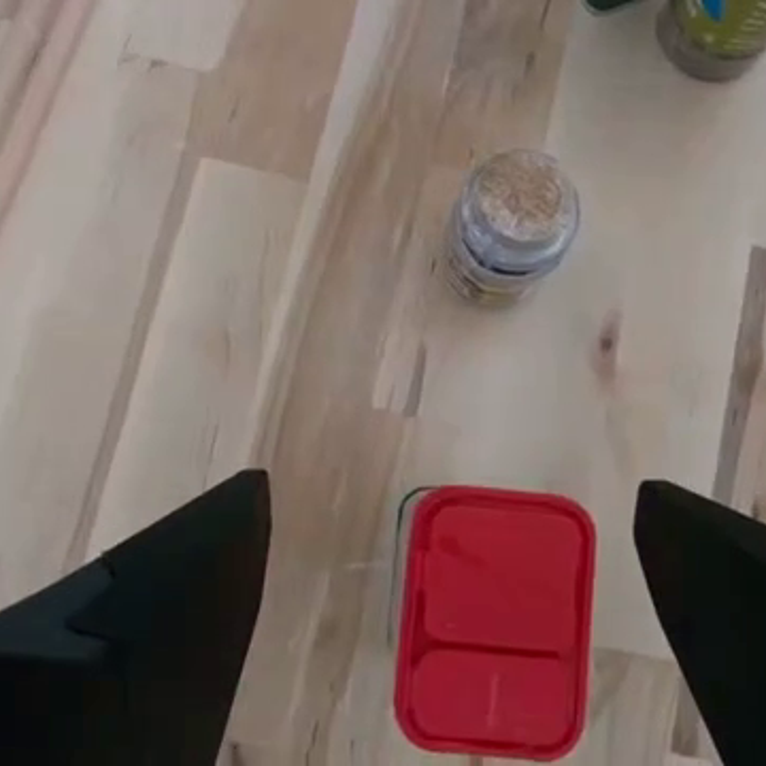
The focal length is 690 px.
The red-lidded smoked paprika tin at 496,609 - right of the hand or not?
yes
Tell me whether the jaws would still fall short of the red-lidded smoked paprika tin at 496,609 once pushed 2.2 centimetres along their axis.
yes
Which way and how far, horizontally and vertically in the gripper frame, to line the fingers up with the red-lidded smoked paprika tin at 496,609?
right 1.6 centimetres, then down 5.7 centimetres
